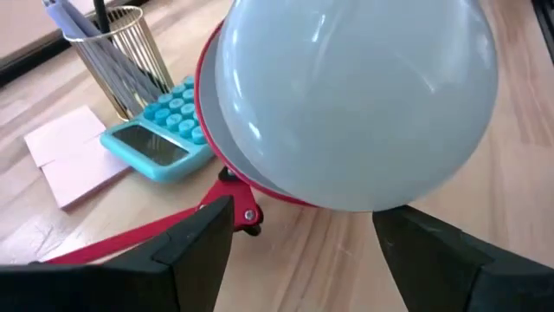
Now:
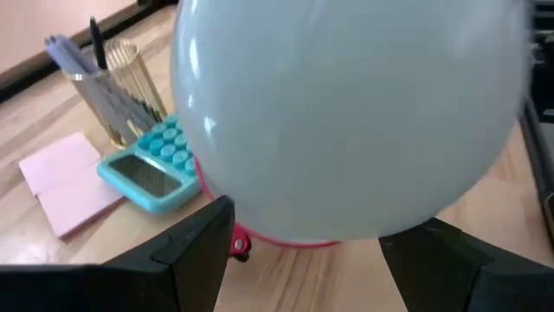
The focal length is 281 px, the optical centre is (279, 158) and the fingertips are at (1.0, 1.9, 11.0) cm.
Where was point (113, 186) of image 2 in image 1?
[119, 157]
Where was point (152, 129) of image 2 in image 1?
[158, 99]
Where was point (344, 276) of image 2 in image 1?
[364, 243]
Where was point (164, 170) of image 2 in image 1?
[171, 139]
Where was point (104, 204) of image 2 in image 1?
[109, 174]
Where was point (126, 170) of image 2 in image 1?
[131, 140]
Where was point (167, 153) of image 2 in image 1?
[173, 122]
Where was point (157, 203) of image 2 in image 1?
[162, 172]
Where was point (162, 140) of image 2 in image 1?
[168, 110]
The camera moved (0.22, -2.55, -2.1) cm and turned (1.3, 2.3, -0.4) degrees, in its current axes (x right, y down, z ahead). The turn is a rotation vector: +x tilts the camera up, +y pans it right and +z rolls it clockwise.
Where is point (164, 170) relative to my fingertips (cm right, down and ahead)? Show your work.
In image 1: (171, 139)
Lens distortion: small
Corrected for the turn = (171, 139) rotated by (-1.3, -2.3, 0.4) degrees = (158, 144)
Shift in y = 144 − 170 = -26 px
Pixels from centre = 144 − 158 = -14 px
Depth = (focal length × move down − pixels from centre × move ahead) / shift = (281 × (-2.55) − (-14) × (-2.1)) / (-26) = (-716.55 − 29.4) / (-26) = -745.95 / (-26) = 28.7 cm
Right of the camera = (x − centre x) × depth / focal length = (164 − 279) × 28.7 / 281 = -11.7 cm
Down from the camera = (y − centre y) × depth / focal length = (170 − 158) × 28.7 / 281 = 1.2 cm
From the fingertips = (right, down, depth) − fingertips = (-11.7, 1.2, 28.7) − (1.0, 1.9, 11.0) = (-12.7, -0.7, 17.7) cm
Between the fingers? no
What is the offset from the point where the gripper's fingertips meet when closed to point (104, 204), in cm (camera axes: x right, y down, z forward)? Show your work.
In image 1: (109, 174)
Lens distortion: small
Corrected for the turn = (109, 174) rotated by (-1.3, -2.3, 0.4) degrees = (93, 180)
Shift in y = 180 − 204 = -24 px
Pixels from centre = 180 − 158 = 22 px
Depth = (focal length × move down − pixels from centre × move ahead) / shift = (281 × (-2.55) − 22 × (-2.1)) / (-24) = (-716.55 − (-46.2)) / (-24) = -670.35 / (-24) = 27.9 cm
Right of the camera ≈ -17.5 cm
Down from the camera ≈ 4.6 cm
From the fingertips = (right, down, depth) − fingertips = (-17.5, 4.6, 27.9) − (1.0, 1.9, 11.0) = (-18.5, 2.7, 16.9) cm
Between the fingers? no
